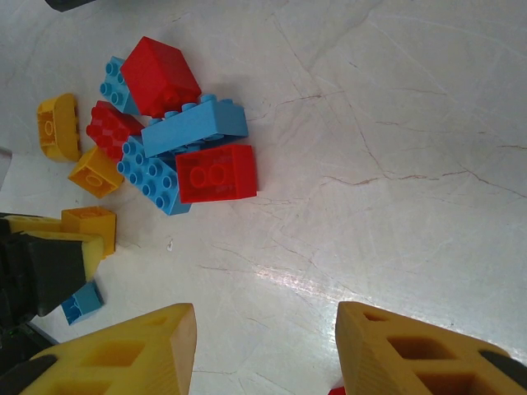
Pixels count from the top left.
Suppose the camera faces due south. Is the long blue brick seen at (211, 123) on the east or west side of the yellow lego seen at (55, 113)?
A. west
B. east
A
Seen from the reverse side of a transparent slide of this photo, which side of the yellow lego seen at (55, 113) is the long blue brick seen at (211, 123) on: left or right?
A. right
B. left
B
